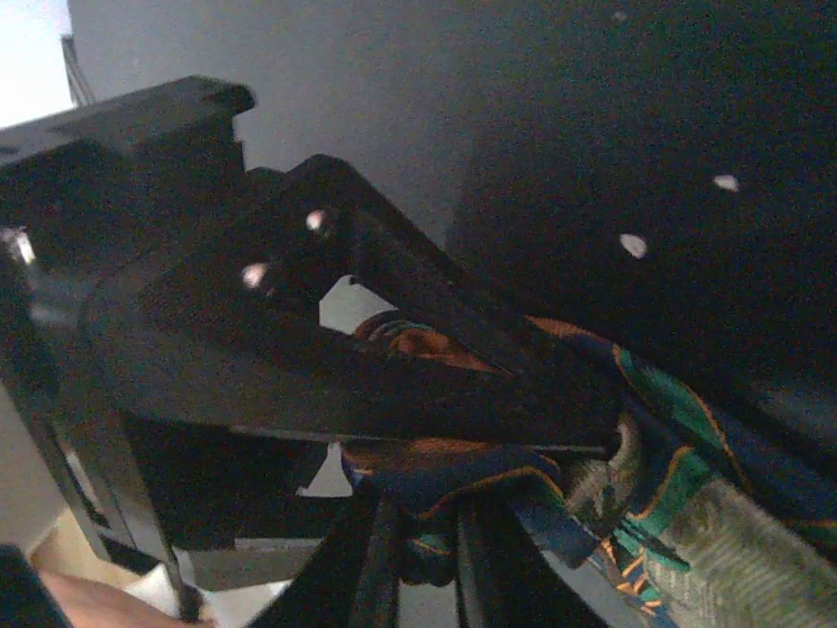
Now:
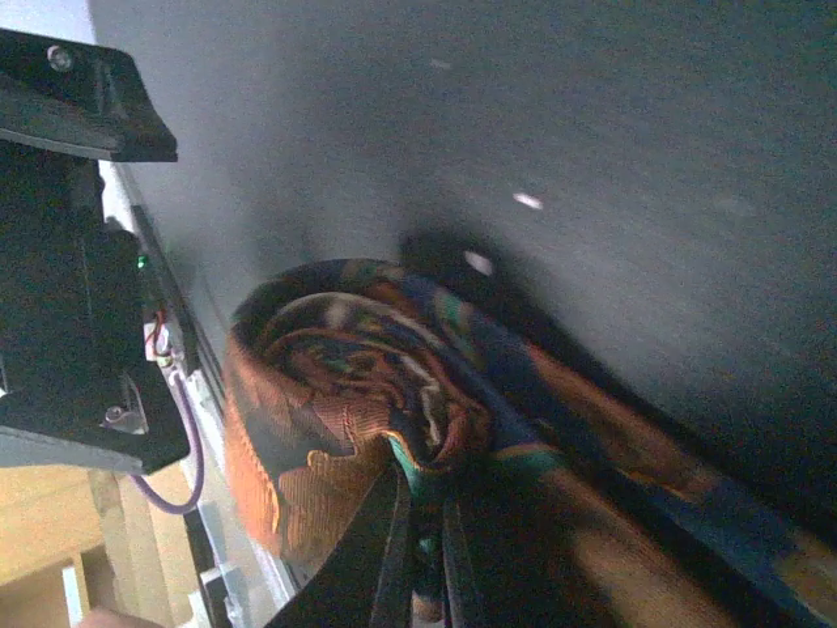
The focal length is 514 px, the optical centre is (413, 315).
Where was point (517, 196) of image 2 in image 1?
[717, 181]
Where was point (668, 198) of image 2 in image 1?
out of view
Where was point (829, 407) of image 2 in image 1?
out of view
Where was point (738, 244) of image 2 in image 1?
out of view
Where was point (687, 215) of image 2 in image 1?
out of view
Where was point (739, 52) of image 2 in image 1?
out of view
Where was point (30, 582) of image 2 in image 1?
out of view
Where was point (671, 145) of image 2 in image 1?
out of view
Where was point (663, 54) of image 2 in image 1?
out of view
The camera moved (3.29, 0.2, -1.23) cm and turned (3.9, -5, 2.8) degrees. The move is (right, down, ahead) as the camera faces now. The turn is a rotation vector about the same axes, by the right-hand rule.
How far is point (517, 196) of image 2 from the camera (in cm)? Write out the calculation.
In image 1: (717, 181)
Lens distortion: small
With the camera's turn undone = (717, 181) rotated by (-3.9, 5, -2.8) degrees = (769, 195)
Disparity in x = 769 - 517 = 252 px
Pixels from centre = 769 - 413 = 356 px
Depth = (focal length × move right - pixels from centre × move ahead) / disparity = (514 × 3.29 - 356 × (-1.23)) / 252 = (1691.06 - (-437.88)) / 252 = 2128.94 / 252 = 8.4 cm
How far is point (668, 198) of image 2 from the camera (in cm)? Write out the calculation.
In image 1: out of view, so can't triangulate
Depth by eye ≈ 6.2 cm
